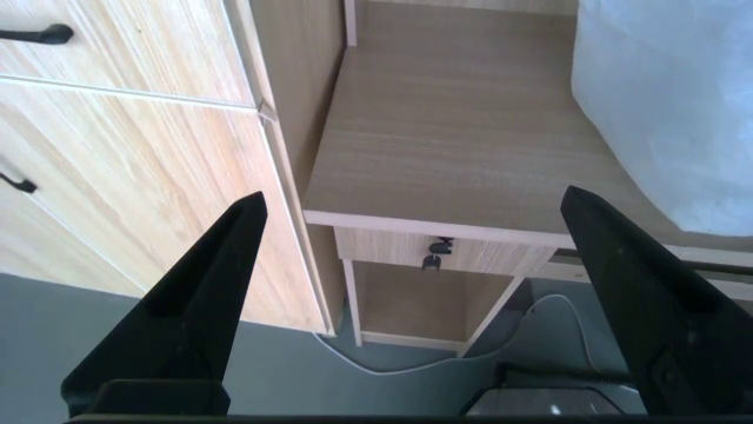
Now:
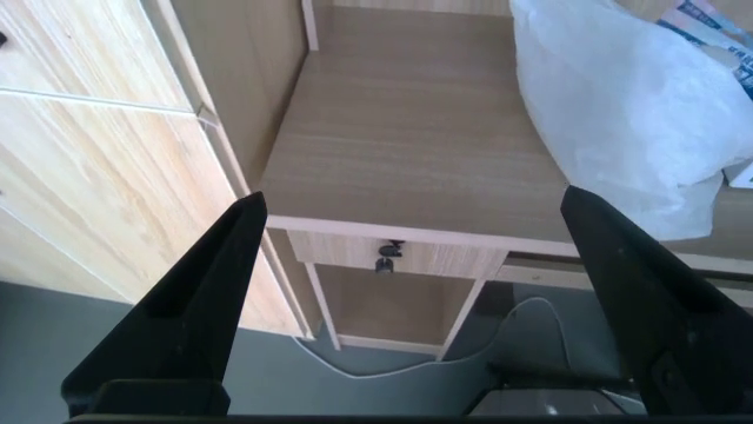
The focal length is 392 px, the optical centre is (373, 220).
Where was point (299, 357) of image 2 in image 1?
[319, 353]
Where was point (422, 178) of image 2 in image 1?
[473, 176]
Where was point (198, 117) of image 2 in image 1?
[259, 112]
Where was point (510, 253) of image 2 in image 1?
[557, 251]
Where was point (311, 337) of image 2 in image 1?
[332, 333]
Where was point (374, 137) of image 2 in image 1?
[421, 134]
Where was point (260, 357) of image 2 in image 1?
[281, 353]
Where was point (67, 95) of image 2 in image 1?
[126, 91]
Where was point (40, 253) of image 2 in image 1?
[66, 249]
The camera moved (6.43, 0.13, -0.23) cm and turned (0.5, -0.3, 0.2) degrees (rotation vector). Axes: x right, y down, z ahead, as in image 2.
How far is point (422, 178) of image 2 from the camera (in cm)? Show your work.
In image 1: (473, 176)
Lens distortion: small
With the camera's turn undone = (473, 176) rotated by (-0.5, 0.3, -0.2) degrees = (475, 179)
Shift in x = 475 - 422 = 53 px
Pixels from centre = 475 - 373 = 102 px
Depth = (focal length * move right - pixels from centre * move ahead) / shift = (392 * 6.43 - 102 * (-0.23)) / 53 = (2520.56 - (-23.46)) / 53 = 2544.02 / 53 = 48.0 cm
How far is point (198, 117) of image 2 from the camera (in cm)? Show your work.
In image 1: (259, 112)
Lens distortion: small
With the camera's turn undone = (259, 112) rotated by (-0.5, 0.3, -0.2) degrees = (261, 116)
Shift in x = 261 - 198 = 63 px
Pixels from centre = 261 - 373 = -112 px
Depth = (focal length * move right - pixels from centre * move ahead) / shift = (392 * 6.43 - (-112) * (-0.23)) / 63 = (2520.56 - 25.76) / 63 = 2494.8 / 63 = 39.6 cm
